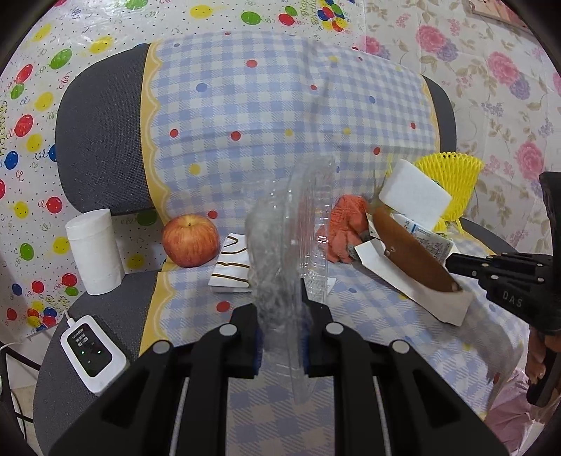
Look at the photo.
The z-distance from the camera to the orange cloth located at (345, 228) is 32.7 cm.
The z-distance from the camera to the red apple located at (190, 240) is 26.1 cm.
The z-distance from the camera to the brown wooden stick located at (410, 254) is 21.4 cm.
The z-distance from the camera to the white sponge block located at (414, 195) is 25.8 cm.
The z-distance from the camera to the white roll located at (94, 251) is 19.9 cm.
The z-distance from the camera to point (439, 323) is 16.5 cm.
